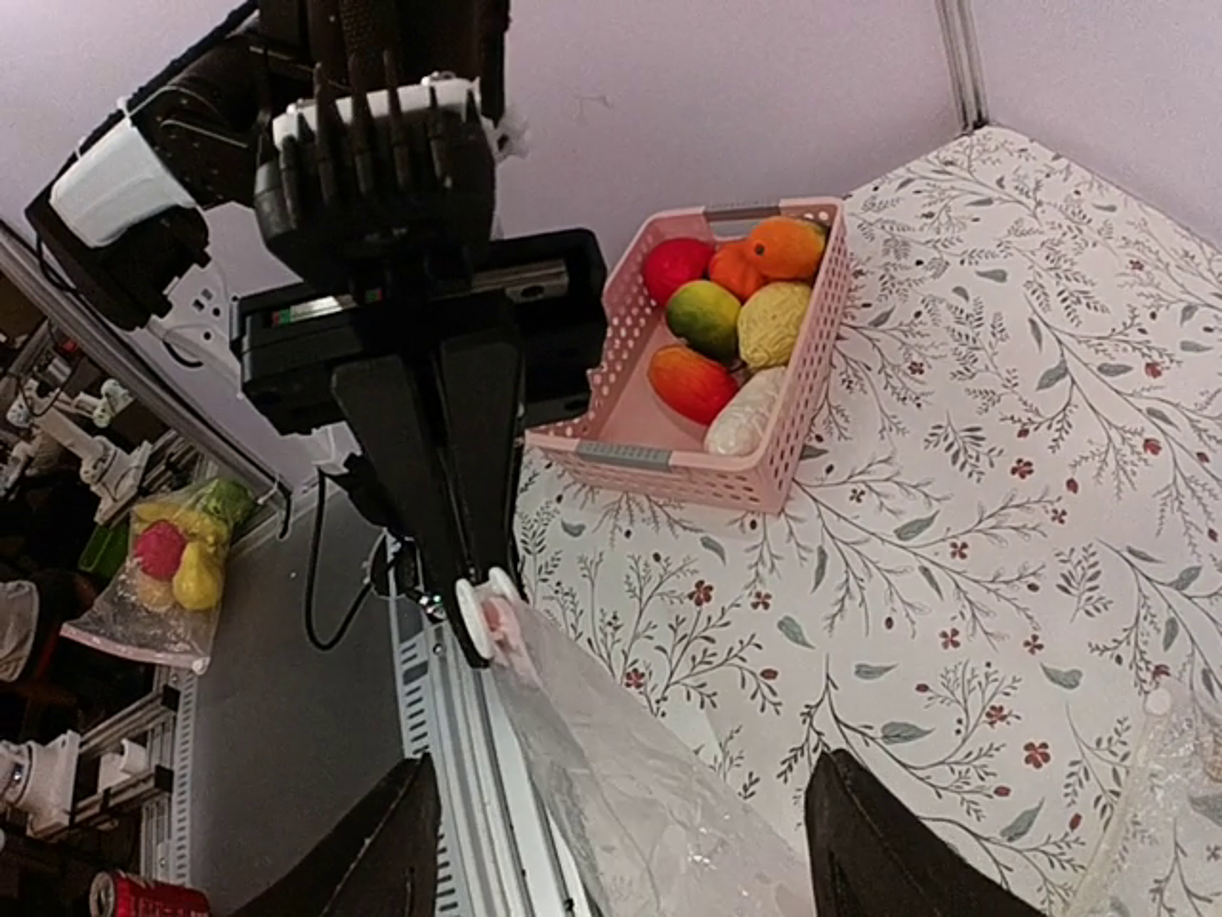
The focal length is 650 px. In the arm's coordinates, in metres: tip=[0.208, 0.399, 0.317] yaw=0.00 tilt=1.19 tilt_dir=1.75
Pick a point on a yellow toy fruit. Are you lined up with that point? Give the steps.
Yellow toy fruit: at (770, 319)
Where the gripper would land, going straight down: (847, 865)
Gap right in the image ≈ 0.028 m (measured parallel to the ground, though from here the point appears left of the landing spot)
Gap up in the image ≈ 0.382 m
Image right, in the arm's axes = (cos(yaw), sin(yaw)) = (cos(0.00), sin(0.00)) = (1.000, 0.000)
Image up, in the arm's axes = (-sin(yaw), cos(yaw)) = (0.000, 1.000)
Move = gap right × image right + gap up × image up = 0.028 × (1.000, 0.000) + 0.382 × (0.000, 1.000) = (0.028, 0.382) m
New position = tip + move = (0.208, 0.399) + (0.028, 0.382) = (0.236, 0.781) m
Length of the move = √(0.028² + 0.382²) = 0.383 m
Lined up (within 0.02 m)? 0.383 ≥ 0.02, so no
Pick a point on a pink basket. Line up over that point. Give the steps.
Pink basket: at (621, 463)
Where the gripper would land, going straight down: (847, 865)
Gap right in the image ≈ -0.101 m
Gap up in the image ≈ 0.280 m
Image right, in the arm's axes = (cos(yaw), sin(yaw)) = (cos(0.00), sin(0.00)) = (1.000, 0.000)
Image up, in the arm's axes = (-sin(yaw), cos(yaw)) = (0.000, 1.000)
Move = gap right × image right + gap up × image up = -0.101 × (1.000, 0.000) + 0.280 × (0.000, 1.000) = (-0.101, 0.280) m
New position = tip + move = (0.208, 0.399) + (-0.101, 0.280) = (0.107, 0.679) m
Length of the move = √((-0.101)² + 0.280²) = 0.298 m
Already lined up (within 0.02 m)? 0.298 ≥ 0.02, so no
